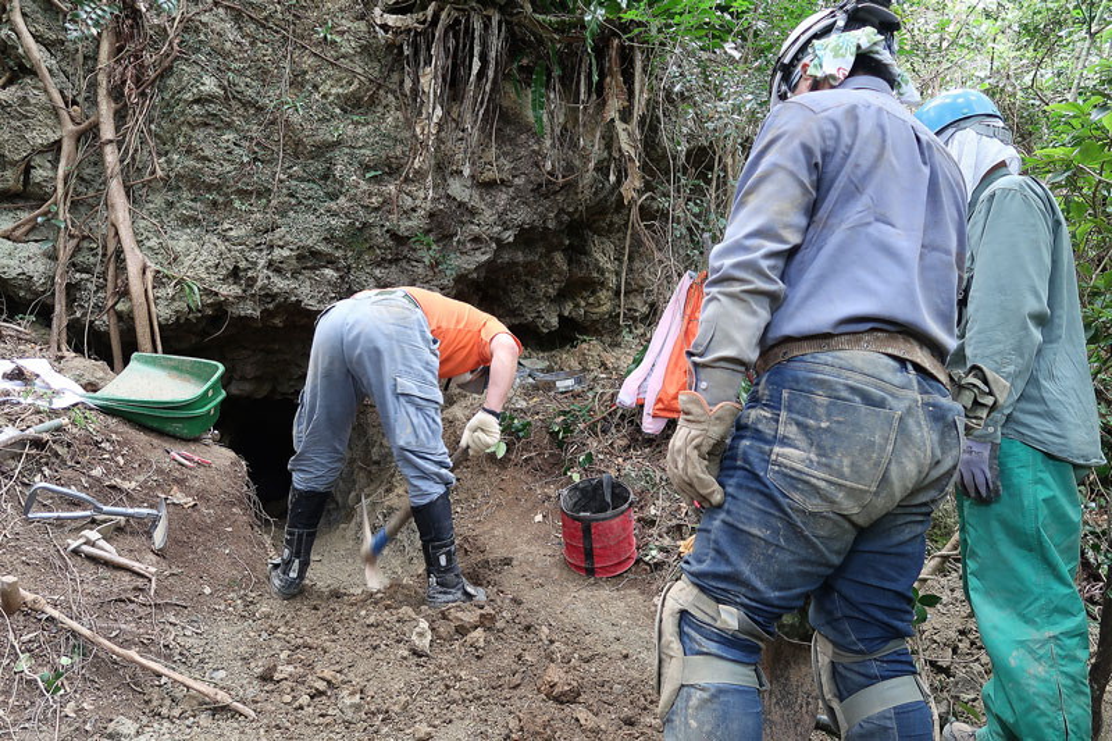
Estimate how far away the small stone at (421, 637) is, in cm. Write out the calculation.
Edges: (424, 618), (418, 655)
Actual span: about 14.5 cm
Apparent span = sqrt((424 - 418)^2 + (655 - 618)^2) = 37 px
Focal length: about 700 px
Depth = focal length * actual span / apparent span = 700 * 14.5 / 37 = 274.3 cm
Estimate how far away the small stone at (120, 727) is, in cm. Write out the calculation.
Edges: (106, 728), (138, 728)
Actual span: about 10.1 cm
Apparent span = 138 - 106 = 32 px
Depth = focal length * actual span / apparent span = 700 * 10.1 / 32 = 220.9 cm
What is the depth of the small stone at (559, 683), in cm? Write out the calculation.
Edges: (538, 688), (580, 689)
Actual span: about 14.6 cm
Apparent span = sqrt((580 - 538)^2 + (689 - 688)^2) = 42 px
Depth = focal length * actual span / apparent span = 700 * 14.6 / 42 = 243.3 cm
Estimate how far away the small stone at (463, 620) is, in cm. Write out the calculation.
Edges: (445, 615), (480, 615)
Actual span: about 14.4 cm
Apparent span = 480 - 445 = 35 px
Depth = focal length * actual span / apparent span = 700 * 14.4 / 35 = 288.0 cm
